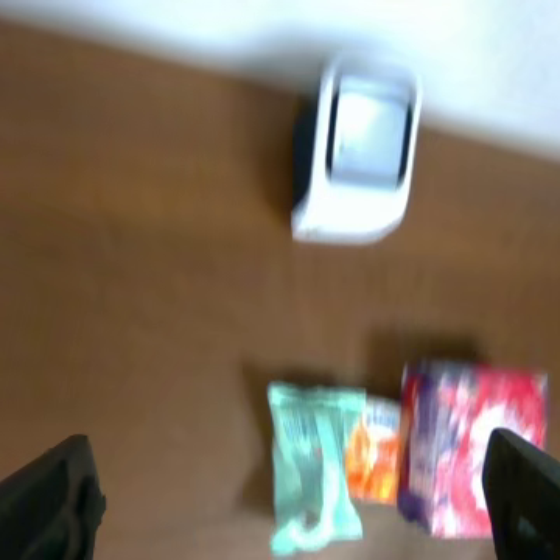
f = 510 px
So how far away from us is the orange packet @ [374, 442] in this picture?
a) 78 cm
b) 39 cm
b) 39 cm
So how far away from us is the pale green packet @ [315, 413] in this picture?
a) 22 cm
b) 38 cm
b) 38 cm
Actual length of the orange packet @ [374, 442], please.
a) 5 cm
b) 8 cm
b) 8 cm
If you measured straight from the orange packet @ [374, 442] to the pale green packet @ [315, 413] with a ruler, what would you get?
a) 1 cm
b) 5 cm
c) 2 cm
b) 5 cm
